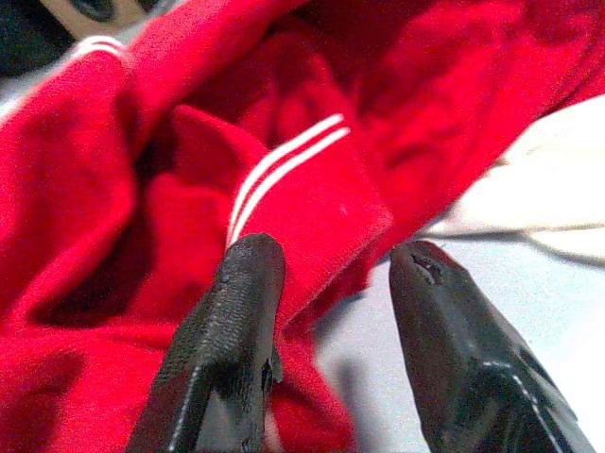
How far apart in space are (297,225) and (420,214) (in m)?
0.093

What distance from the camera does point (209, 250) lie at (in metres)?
0.141

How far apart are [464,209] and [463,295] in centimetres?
13.4

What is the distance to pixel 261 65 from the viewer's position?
14.5cm

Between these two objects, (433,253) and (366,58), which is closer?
(433,253)

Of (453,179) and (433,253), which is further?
(453,179)

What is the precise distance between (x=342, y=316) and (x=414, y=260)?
12.1cm

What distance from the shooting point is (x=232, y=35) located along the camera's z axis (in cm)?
13.1

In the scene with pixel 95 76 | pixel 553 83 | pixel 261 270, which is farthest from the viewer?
pixel 553 83

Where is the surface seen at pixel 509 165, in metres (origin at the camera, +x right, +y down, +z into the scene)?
(0.103, -0.032, 0.191)

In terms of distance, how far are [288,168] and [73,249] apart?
72 millimetres

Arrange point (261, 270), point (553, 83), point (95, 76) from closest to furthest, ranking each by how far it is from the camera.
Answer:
point (261, 270) < point (95, 76) < point (553, 83)

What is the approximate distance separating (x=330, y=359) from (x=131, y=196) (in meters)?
0.121

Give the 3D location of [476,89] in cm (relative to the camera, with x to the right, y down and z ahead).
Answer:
(8.4, -6.8, 18.3)

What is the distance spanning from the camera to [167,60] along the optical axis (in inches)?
5.04

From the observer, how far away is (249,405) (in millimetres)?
66

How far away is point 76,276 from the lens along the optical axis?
0.379 ft

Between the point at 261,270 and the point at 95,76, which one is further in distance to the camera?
the point at 95,76

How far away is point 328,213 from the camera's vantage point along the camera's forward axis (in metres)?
0.120

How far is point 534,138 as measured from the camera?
0.190 m

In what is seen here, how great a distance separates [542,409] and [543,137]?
0.577 feet

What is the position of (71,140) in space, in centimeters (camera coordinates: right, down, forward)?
(-6.9, -2.6, 11.3)

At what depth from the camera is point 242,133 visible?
12.8 cm
